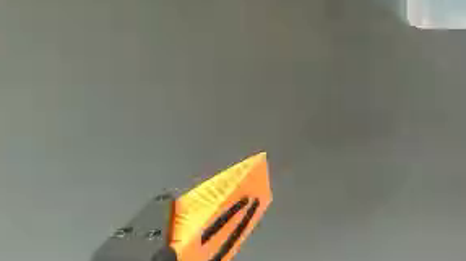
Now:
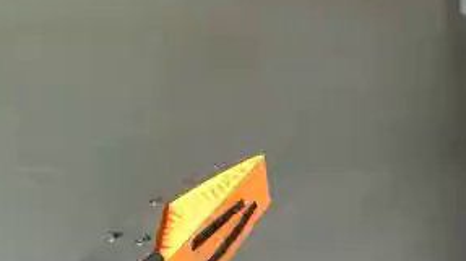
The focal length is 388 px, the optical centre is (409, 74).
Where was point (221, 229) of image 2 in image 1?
on the gripper
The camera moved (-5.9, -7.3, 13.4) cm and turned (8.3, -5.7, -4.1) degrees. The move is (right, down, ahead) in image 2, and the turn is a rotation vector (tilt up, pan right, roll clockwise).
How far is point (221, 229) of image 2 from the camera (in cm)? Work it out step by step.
In image 1: it moves with the camera, so can't triangulate
Estimated depth ≈ 14.4 cm
